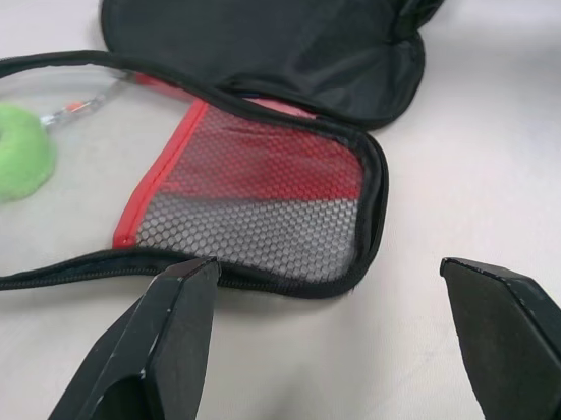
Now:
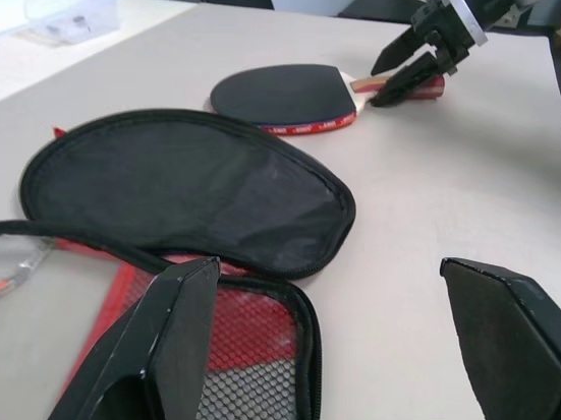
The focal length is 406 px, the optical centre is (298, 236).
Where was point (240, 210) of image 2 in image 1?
[317, 61]
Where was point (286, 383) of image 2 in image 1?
[347, 219]
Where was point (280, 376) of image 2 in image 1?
[342, 212]
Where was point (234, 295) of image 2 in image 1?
[303, 137]
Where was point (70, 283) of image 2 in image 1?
[146, 114]
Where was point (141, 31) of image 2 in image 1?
out of view
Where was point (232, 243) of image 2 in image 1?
[306, 90]
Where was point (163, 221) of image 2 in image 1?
[237, 65]
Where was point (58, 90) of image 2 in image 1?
out of view
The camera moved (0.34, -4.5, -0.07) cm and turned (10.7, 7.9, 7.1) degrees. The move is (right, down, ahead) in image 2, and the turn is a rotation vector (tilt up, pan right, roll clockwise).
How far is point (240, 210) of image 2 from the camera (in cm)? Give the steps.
Same point in image 1: (317, 61)
Lens distortion: small
With the camera's turn undone = (317, 61) rotated by (-10.7, -7.9, -7.1) degrees = (245, 147)
Disparity in y = 147 − 210 = -63 px
Pixels from centre = 147 − 236 = -89 px
Depth = (focal length × move down − pixels from centre × move ahead) ÷ disparity = (406 × (-4.5) − (-89) × (-0.07)) ÷ (-63) = (-1827 − 6.23) ÷ (-63) = -1833.23 ÷ (-63) = 29.1 cm
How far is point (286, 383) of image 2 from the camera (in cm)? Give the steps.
Same point in image 1: (347, 219)
Lens distortion: small
With the camera's turn undone = (347, 219) rotated by (-10.7, -7.9, -7.1) degrees = (293, 293)
Disparity in y = 293 − 383 = -90 px
Pixels from centre = 293 − 236 = 57 px
Depth = (focal length × move down − pixels from centre × move ahead) ÷ disparity = (406 × (-4.5) − 57 × (-0.07)) ÷ (-90) = (-1827 − (-3.99)) ÷ (-90) = -1823.01 ÷ (-90) = 20.3 cm
